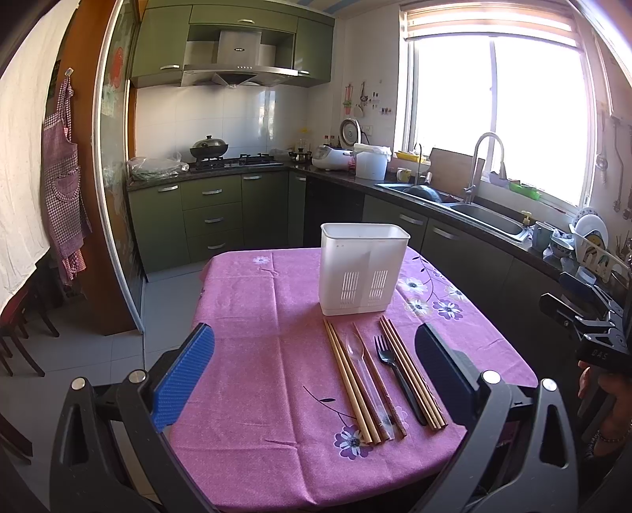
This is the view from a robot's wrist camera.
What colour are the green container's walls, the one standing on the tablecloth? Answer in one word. White
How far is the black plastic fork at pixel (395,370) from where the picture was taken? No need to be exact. 0.32 m
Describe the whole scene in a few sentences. This is a kitchen with dark green cabinets, a stove under a range hood, and a sink below a bright window. In front is a table covered with a pinkish-purple flowered cloth, holding a white slotted container, several chopsticks and other utensils. Dark gripper parts with a blue pad show at the lower edges of the view.
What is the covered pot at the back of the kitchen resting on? The pot is on the stove.
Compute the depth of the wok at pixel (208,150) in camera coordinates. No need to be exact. 1.62 m
